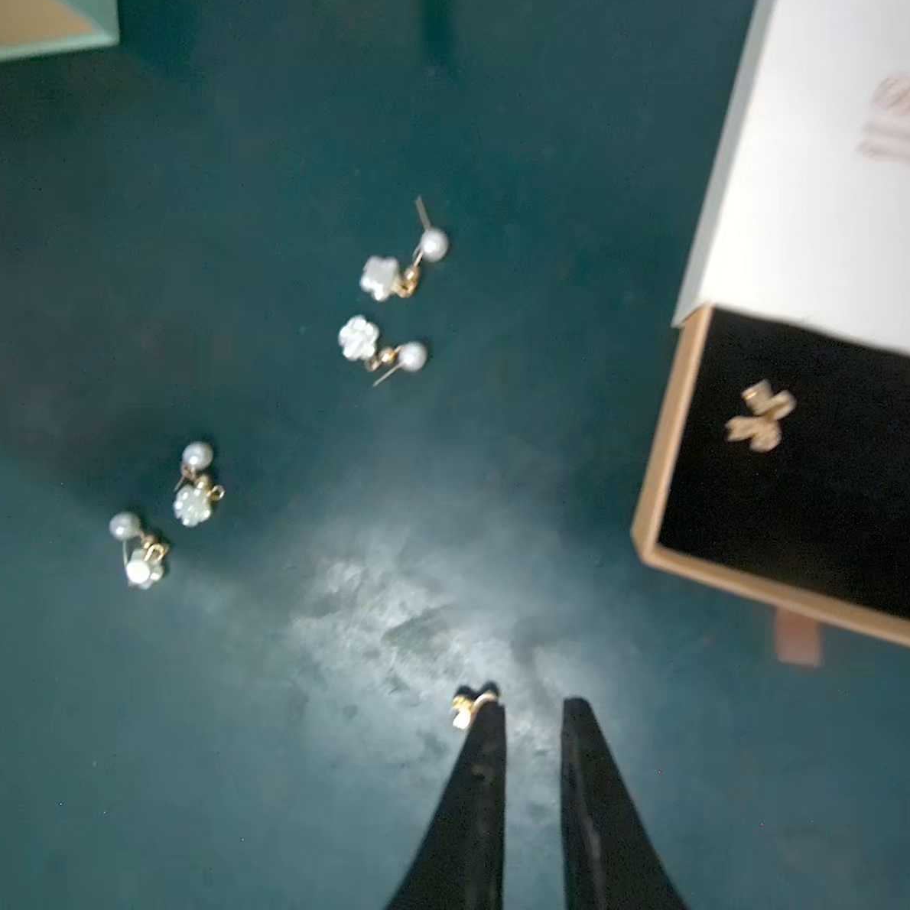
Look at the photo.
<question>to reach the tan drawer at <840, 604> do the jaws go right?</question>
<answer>Yes</answer>
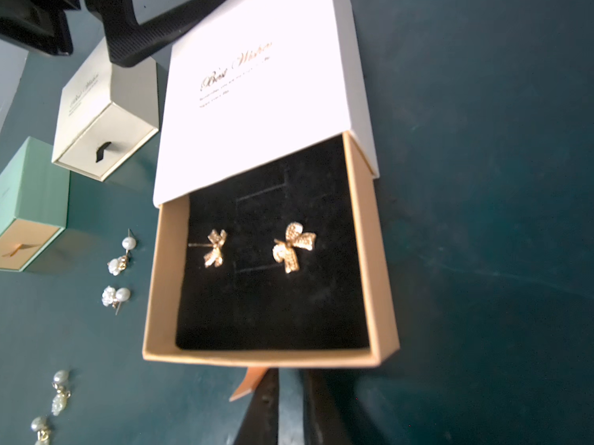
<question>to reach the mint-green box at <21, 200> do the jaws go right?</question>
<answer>No</answer>
